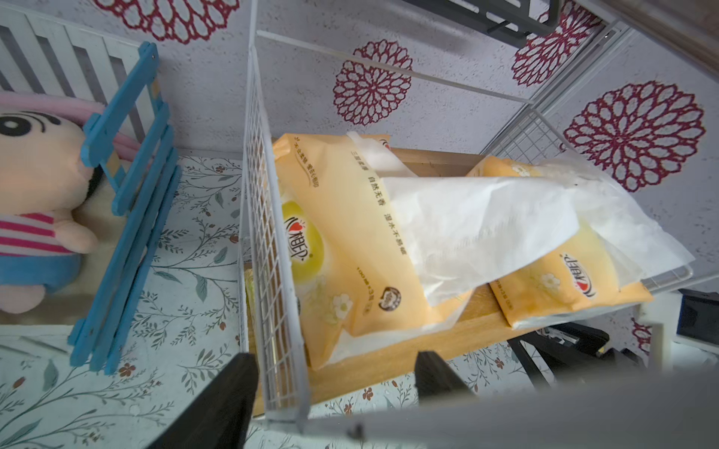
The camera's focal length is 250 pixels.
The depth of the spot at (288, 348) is 82 mm.
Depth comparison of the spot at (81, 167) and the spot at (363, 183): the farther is the spot at (81, 167).
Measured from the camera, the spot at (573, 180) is 207 mm away.
